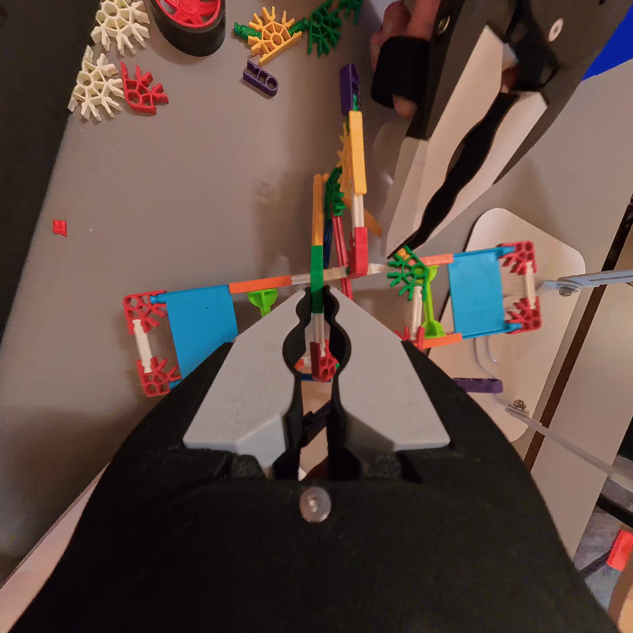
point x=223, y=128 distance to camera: 7 inches
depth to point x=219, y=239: 8 inches
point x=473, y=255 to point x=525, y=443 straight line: 11 inches
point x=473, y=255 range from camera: 7 inches
